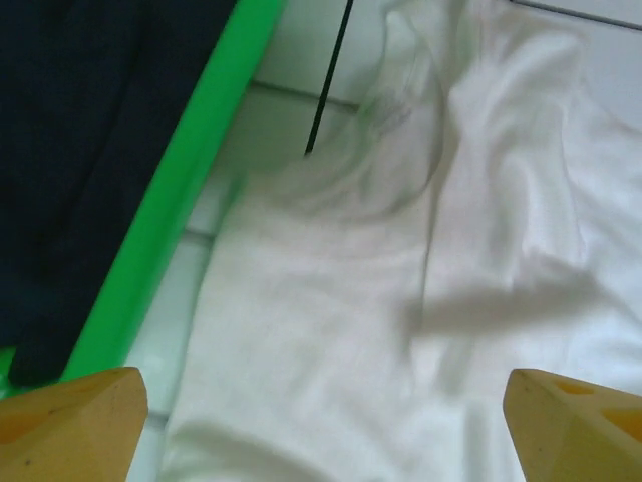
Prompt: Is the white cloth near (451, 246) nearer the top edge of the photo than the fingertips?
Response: yes

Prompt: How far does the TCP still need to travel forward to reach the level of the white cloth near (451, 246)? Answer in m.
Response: 0.133 m

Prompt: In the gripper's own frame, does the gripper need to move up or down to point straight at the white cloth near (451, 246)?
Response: down

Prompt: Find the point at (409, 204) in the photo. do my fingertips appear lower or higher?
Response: lower

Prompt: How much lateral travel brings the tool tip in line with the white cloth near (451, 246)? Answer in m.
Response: right by 0.073 m

